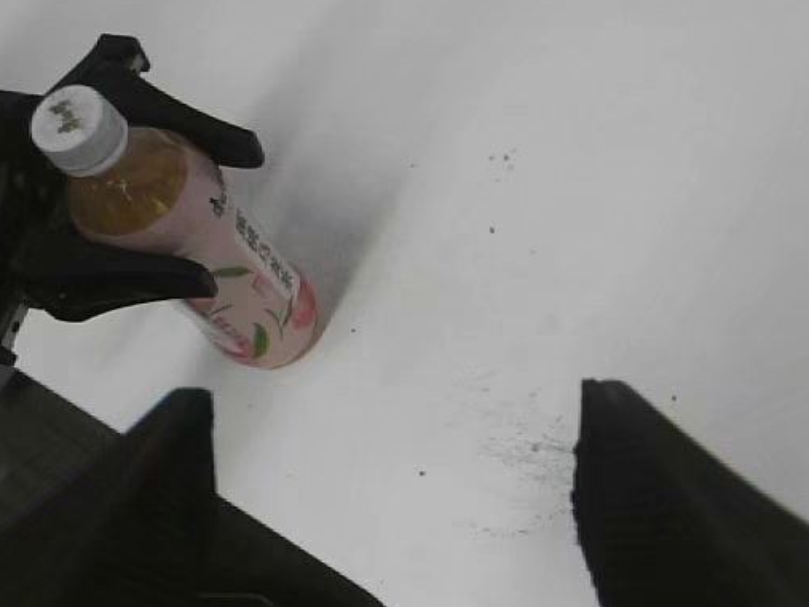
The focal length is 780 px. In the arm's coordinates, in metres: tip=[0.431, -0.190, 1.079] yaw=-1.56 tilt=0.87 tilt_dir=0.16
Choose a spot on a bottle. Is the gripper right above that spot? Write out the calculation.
Bottle: at (244, 281)
Spot straight below the gripper: (493, 584)
Gap right in the image ≈ -0.105 m
Gap up in the image ≈ 0.130 m
Image right, in the arm's axes = (cos(yaw), sin(yaw)) = (cos(-1.56), sin(-1.56)) = (0.011, -1.000)
Image up, in the arm's axes = (-sin(yaw), cos(yaw)) = (1.000, 0.011)
Move = gap right × image right + gap up × image up = -0.105 × (0.011, -1.000) + 0.130 × (1.000, 0.011) = (0.129, 0.106) m
Goal = tip + move = (0.431, -0.190) + (0.129, 0.106) = (0.560, -0.084) m
Distance to move = √(0.129² + 0.106²) = 0.167 m
Lined up (within 0.02 m)? 0.167 ≥ 0.02, so no
